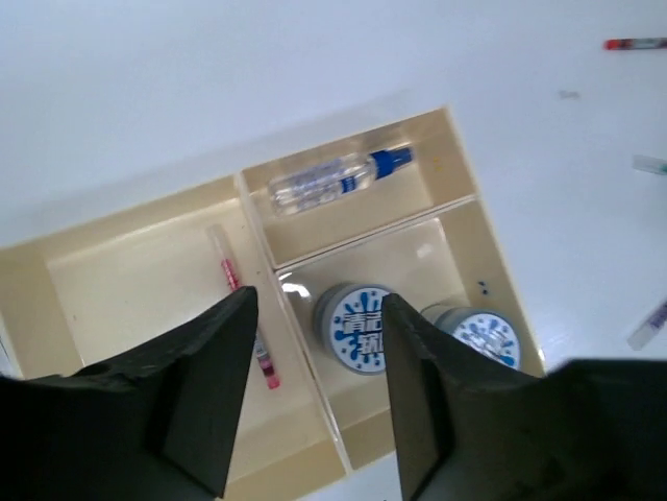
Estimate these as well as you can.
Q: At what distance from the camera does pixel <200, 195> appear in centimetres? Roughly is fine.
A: Approximately 30 centimeters
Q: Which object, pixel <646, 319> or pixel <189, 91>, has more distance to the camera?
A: Pixel <646, 319>
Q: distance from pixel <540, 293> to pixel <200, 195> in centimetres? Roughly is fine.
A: Approximately 32 centimeters
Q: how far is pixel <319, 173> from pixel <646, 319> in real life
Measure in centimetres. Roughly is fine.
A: Approximately 36 centimeters
